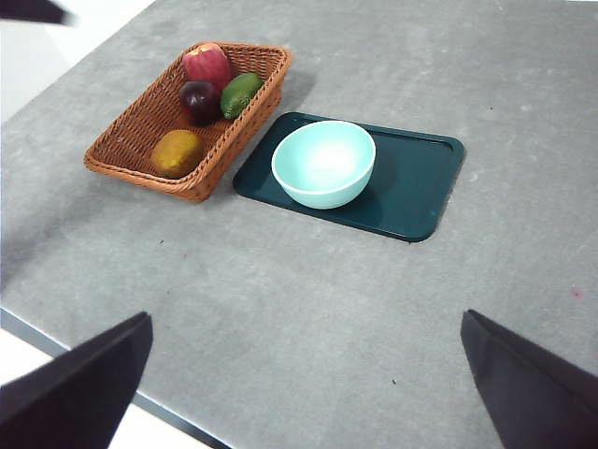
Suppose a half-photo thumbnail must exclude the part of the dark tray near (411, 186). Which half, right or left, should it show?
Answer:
left
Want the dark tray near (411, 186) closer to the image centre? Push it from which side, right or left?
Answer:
right
